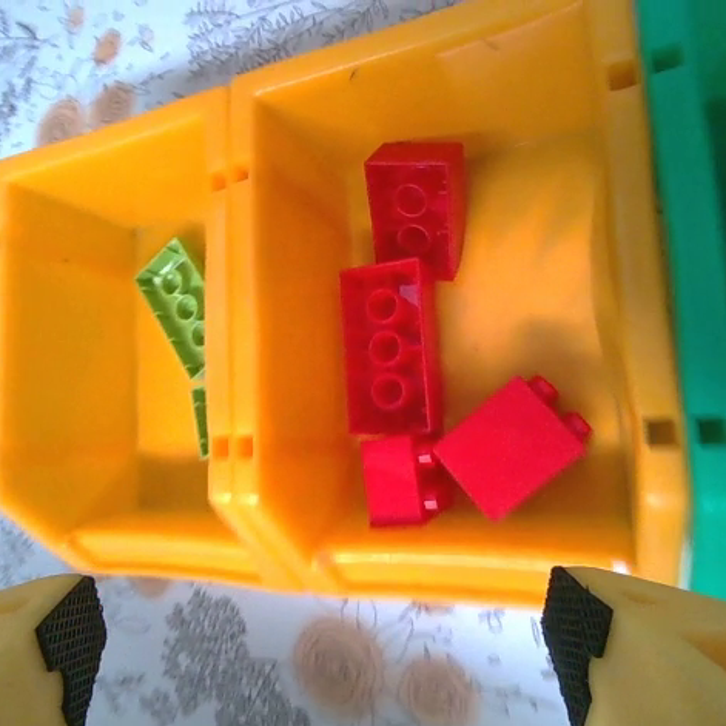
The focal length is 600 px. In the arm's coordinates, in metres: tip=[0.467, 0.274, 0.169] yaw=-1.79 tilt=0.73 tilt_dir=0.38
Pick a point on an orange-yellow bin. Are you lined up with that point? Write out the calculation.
Orange-yellow bin: pixel (435, 70)
Going straight down, the gripper lands at: (481, 524)
Error right in the picture ≈ 0.001 m
Error up in the picture ≈ 0.139 m
Picture right, in the arm's axes = (cos(yaw), sin(yaw)) = (cos(-1.79), sin(-1.79)) = (-0.217, -0.976)
Picture up, in the arm's axes = (-sin(yaw), cos(yaw)) = (0.976, -0.217)
Move = error right * picture right + error up * picture up = 0.001 * (-0.217, -0.976) + 0.139 * (0.976, -0.217) = (0.135, -0.031) m
Goal = tip + move = (0.467, 0.274) + (0.135, -0.031) = (0.602, 0.243) m
Distance to move = sqrt(0.135^2 + (-0.031)^2) = 0.139 m
Lined up (within 0.02 m)? 0.139 >= 0.02, so no
